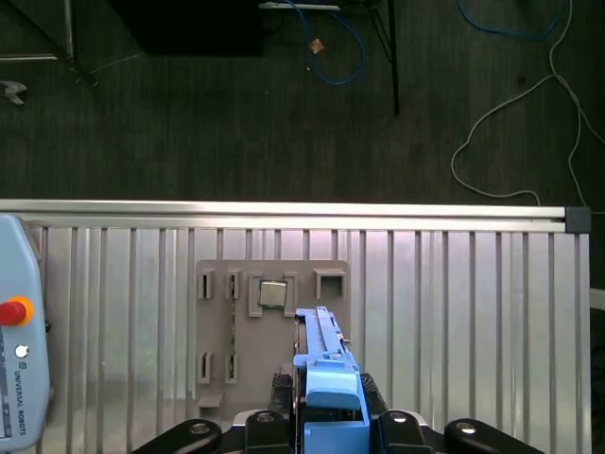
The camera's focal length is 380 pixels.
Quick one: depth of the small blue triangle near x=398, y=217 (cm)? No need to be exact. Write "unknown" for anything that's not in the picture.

unknown

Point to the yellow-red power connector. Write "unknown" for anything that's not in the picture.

unknown

